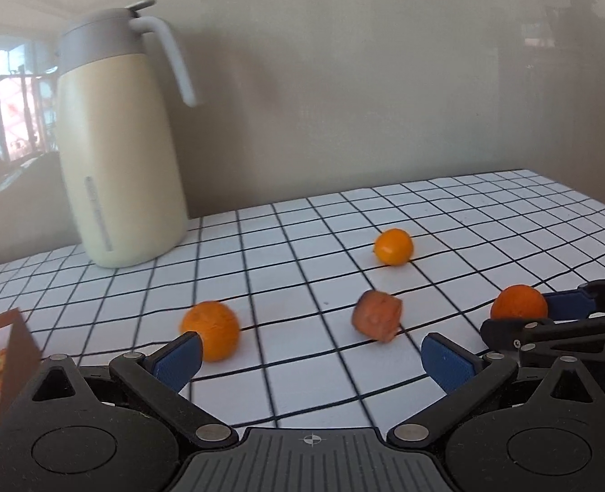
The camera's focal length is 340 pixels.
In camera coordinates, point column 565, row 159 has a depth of fifty-seven centimetres.
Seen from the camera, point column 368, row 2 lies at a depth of thirty-eight centimetres.
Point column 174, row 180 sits thirty-four centimetres from the camera.
